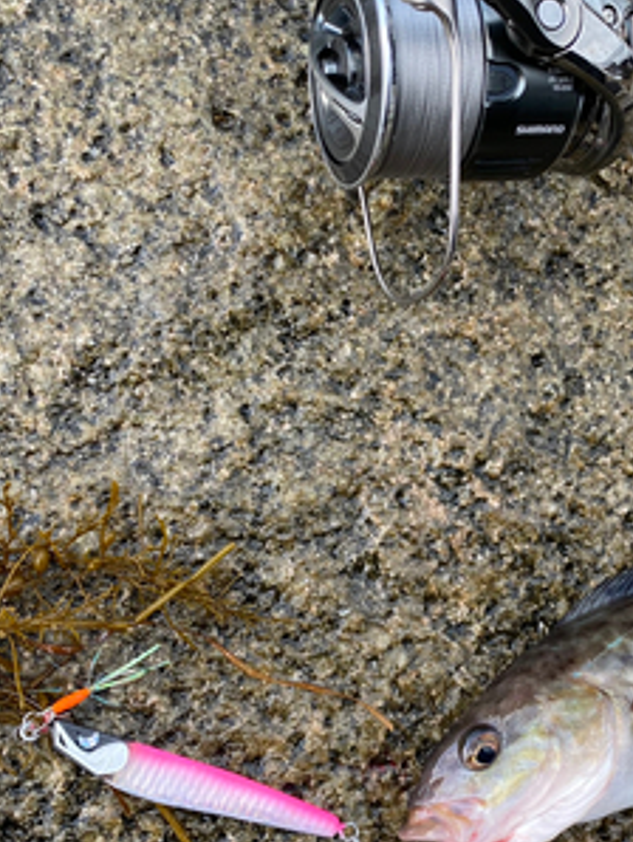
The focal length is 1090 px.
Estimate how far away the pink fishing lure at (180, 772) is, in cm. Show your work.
Endpoints: (52, 742), (342, 835)
Real size ≈ 6.9 cm
Size in the image = sqrt((342 - 52)^2 + (835 - 742)^2) = 305 px
Distance from the camera = focal length * real size / size in the image = 1090 * 6.9 / 305 = 24.7 cm
